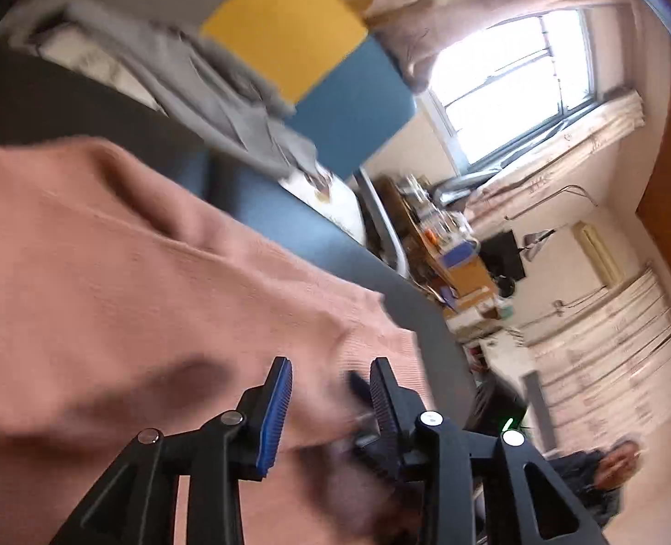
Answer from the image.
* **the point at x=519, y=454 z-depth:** 2.2 in
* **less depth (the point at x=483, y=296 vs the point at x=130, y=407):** the point at x=130, y=407
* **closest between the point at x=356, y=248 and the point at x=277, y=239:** the point at x=277, y=239
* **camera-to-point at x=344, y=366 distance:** 9.9 in
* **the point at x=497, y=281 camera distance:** 93.4 in
